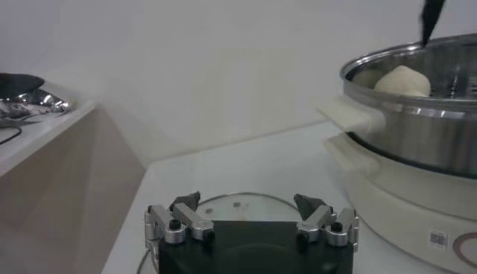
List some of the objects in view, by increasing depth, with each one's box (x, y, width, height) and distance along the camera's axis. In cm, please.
1. shiny metal object: [341, 34, 136, 144]; 22.0 cm
2. white electric cooker: [319, 34, 158, 239]; 25.0 cm
3. white steamed bun: [374, 66, 57, 31]; 36.2 cm
4. shiny metal object: [0, 83, 73, 43]; 53.9 cm

